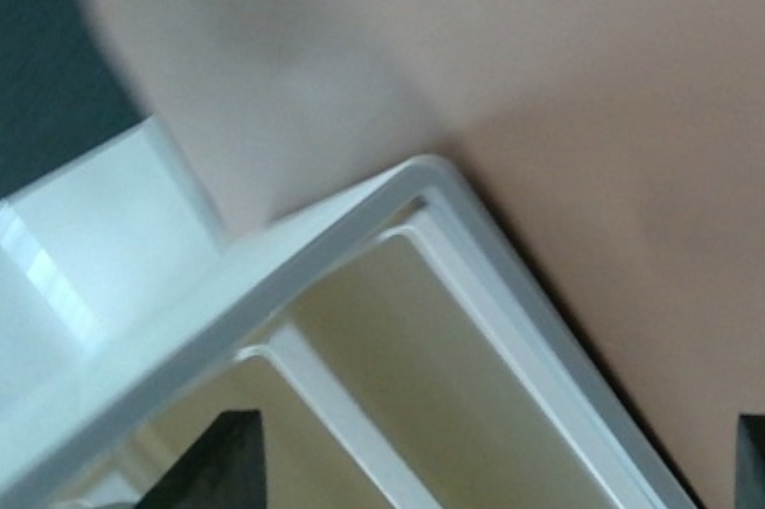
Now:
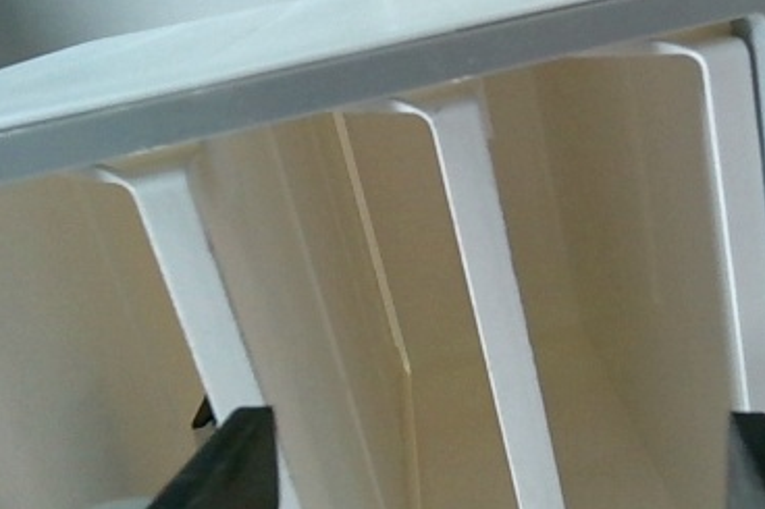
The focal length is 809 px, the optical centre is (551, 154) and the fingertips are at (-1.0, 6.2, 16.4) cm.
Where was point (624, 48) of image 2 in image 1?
[357, 249]
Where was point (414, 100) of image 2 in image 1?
[250, 342]
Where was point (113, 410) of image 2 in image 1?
out of view
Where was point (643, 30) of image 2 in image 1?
[363, 232]
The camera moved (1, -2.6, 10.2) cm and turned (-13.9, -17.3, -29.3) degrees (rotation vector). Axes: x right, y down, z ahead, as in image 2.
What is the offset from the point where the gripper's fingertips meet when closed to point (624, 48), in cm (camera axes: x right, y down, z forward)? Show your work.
In image 1: (357, 249)
Lens distortion: small
Corrected for the turn = (357, 249) rotated by (13.9, 17.3, 29.3) degrees = (623, 14)
Shift in y = 14 − 48 = -34 px
Pixels from centre = 14 − 154 = -140 px
Depth = (focal length × move down − pixels from centre × move ahead) ÷ shift = (809 × (-2.6) − (-140) × 10.2) ÷ (-34) = (-2103.4 − (-1428)) ÷ (-34) = -675.4 ÷ (-34) = 19.9 cm
Right of the camera = (x − centre x) × depth ÷ focal length = (624 − 551) × 19.9 ÷ 809 = 1.8 cm
Down from the camera = (y − centre y) × depth ÷ focal length = (48 − 154) × 19.9 ÷ 809 = -2.6 cm
From the fingertips = (right, down, depth) − fingertips = (1.8, -2.6, 19.9) − (-1.0, 6.2, 16.4) = (2.8, -8.8, 3.5) cm
If I closed now, would that point be between the fingertips? no
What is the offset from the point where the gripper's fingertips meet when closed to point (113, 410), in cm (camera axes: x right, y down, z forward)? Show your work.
In image 1: out of view, so can't triangulate
Estimated depth ≈ 25.1 cm
Right of the camera ≈ -13.8 cm
Down from the camera ≈ 8.0 cm
From the fingertips = (right, down, depth) − fingertips = (-13.8, 8.0, 25.1) − (-1.0, 6.2, 16.4) = (-12.8, 1.8, 8.7) cm
If I closed now, would that point be between the fingertips? no
